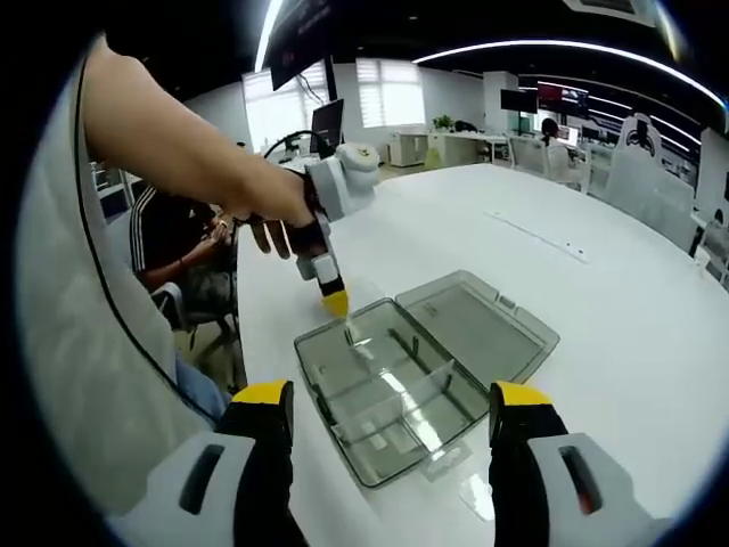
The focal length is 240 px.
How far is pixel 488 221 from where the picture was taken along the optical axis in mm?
511

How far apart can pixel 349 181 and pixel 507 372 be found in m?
0.244

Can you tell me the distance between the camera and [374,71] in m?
3.506

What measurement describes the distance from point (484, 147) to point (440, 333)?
14.998ft

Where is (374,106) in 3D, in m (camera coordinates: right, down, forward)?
(-0.169, -3.415, 3.932)

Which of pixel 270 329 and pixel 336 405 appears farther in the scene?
pixel 270 329

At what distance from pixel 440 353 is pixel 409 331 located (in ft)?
0.161

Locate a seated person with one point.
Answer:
(182,238)

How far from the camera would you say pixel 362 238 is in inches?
19.33

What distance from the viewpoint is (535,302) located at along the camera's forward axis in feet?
0.951

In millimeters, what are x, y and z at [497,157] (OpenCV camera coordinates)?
(2056, -2137, 3575)

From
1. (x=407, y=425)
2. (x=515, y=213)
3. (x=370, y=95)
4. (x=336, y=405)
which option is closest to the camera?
(x=407, y=425)

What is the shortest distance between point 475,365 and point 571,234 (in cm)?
46.0

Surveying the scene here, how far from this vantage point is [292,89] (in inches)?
120.17

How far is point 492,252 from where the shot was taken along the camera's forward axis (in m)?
0.402

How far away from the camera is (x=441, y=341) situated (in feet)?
0.787

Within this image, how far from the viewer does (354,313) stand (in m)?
0.254

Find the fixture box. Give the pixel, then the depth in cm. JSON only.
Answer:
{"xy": [387, 388], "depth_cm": 22.4}

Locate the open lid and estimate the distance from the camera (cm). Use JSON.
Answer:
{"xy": [478, 319], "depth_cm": 26.5}

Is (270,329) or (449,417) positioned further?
(270,329)
